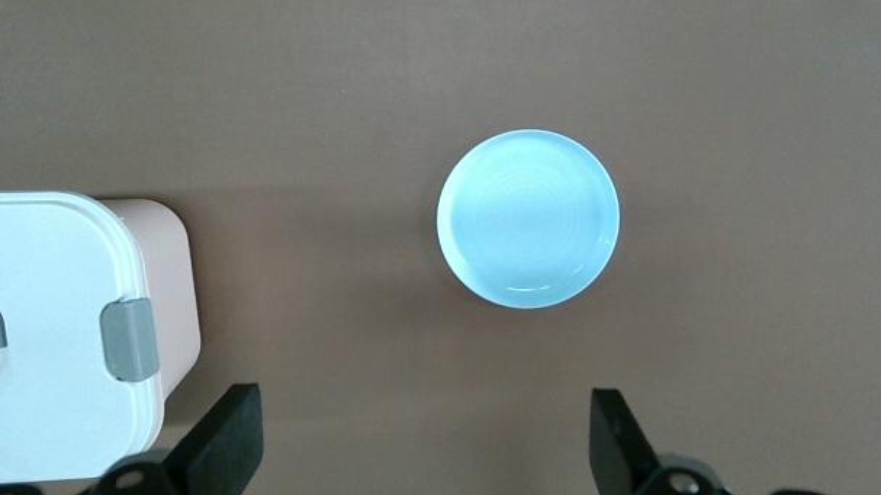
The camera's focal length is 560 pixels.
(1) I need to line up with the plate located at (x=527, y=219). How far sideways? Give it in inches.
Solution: Estimate: 3.0 inches right.
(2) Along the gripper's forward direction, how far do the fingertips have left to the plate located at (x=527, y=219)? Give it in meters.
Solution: Around 0.415 meters to go.
